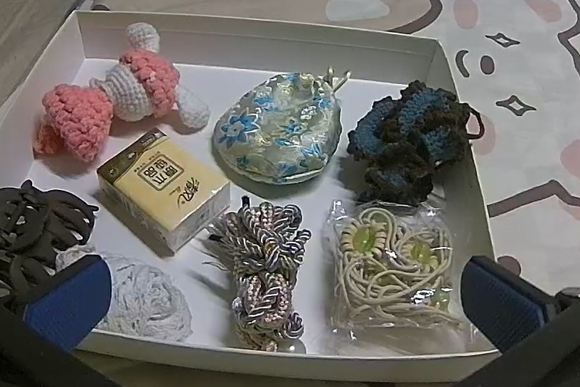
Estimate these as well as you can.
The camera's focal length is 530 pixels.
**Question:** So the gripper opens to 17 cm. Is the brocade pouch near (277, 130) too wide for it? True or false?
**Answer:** False.

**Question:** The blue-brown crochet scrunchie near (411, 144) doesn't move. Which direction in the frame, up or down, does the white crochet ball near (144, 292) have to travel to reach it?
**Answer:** Up.

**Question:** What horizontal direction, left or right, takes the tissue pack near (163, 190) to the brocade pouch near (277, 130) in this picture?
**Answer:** Right.

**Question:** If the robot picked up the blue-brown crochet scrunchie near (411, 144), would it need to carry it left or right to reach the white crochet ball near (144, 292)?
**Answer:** Left.

